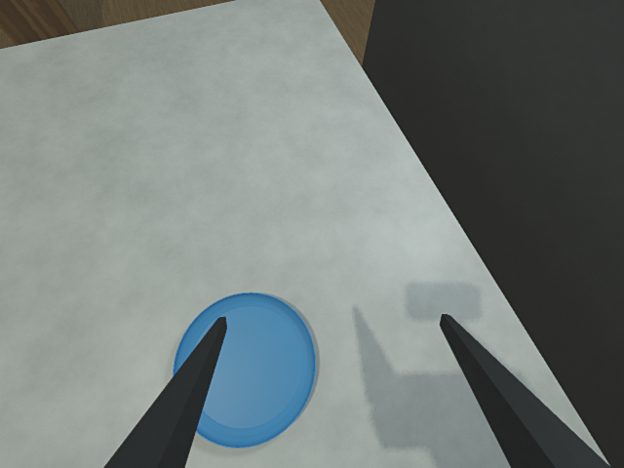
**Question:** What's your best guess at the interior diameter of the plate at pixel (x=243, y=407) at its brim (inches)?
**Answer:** 6.2 inches

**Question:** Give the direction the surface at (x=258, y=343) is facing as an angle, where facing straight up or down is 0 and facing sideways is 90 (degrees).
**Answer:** 0°

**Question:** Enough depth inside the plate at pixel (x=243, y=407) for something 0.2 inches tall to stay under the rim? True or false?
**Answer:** true

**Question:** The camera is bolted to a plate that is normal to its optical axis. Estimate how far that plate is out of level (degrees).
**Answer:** 22°

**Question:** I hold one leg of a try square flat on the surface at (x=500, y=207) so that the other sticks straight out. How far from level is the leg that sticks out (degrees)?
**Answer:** 0°

